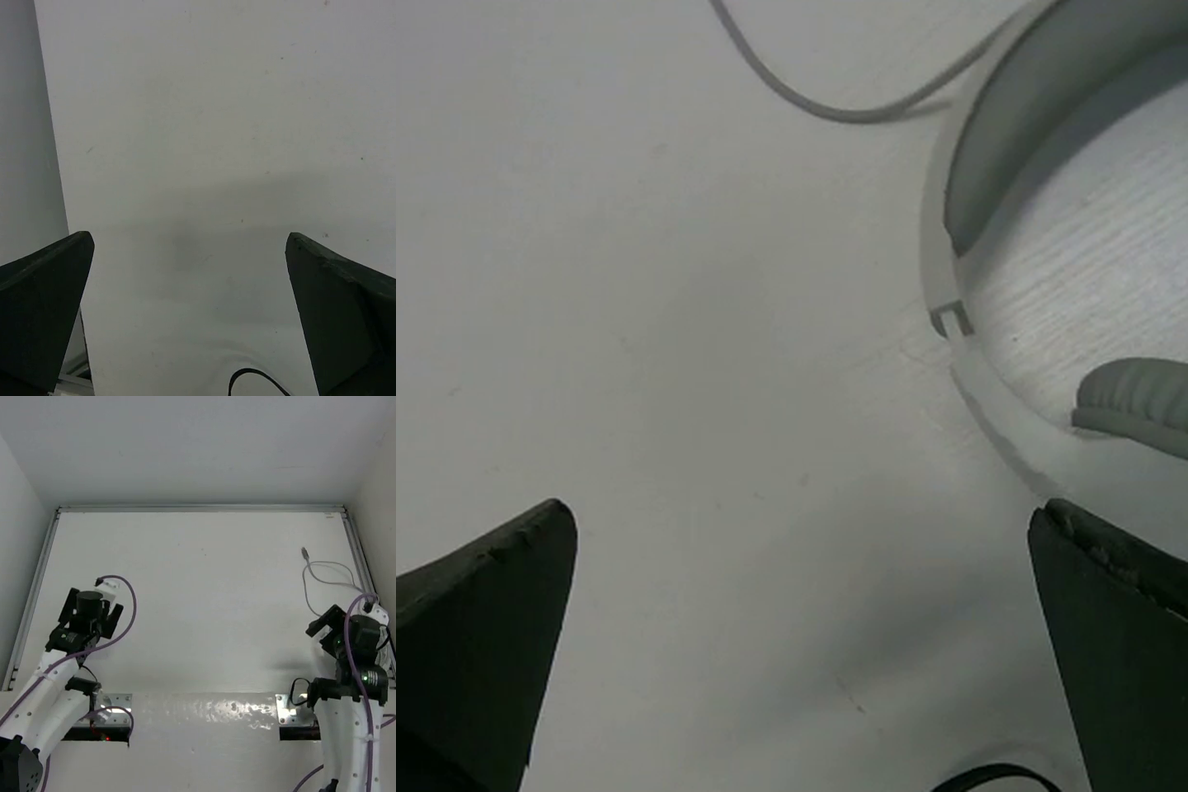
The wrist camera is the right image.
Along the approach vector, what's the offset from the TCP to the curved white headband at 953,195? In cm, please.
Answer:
12.0
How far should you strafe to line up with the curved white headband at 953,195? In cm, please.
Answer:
right by 4.7
